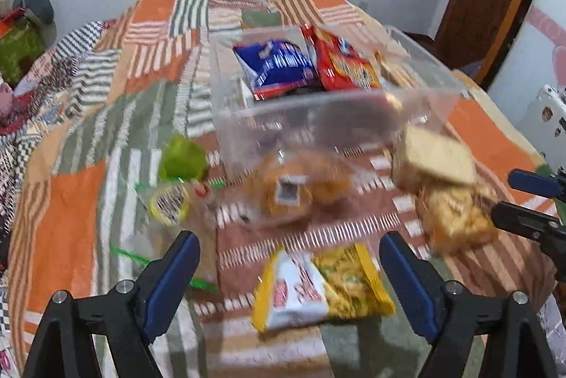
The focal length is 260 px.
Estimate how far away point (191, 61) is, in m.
0.389
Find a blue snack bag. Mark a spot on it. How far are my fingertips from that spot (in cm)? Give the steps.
Where the fingertips would meet: pixel (291, 232), depth: about 13.1 cm
Blue snack bag: pixel (277, 68), depth: about 23.0 cm
Forward = object depth - fingertip depth = 23.0 - 13.1 = 9.9 cm
Right of the fingertips: about -1.3 cm
Down from the fingertips: about -12.5 cm
Total distance = sqrt(forward^2 + right^2 + down^2) = sqrt(9.9^2 + (-1.3)^2 + (-12.5)^2) = 16.0 cm
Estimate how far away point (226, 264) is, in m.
0.180
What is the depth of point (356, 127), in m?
0.224
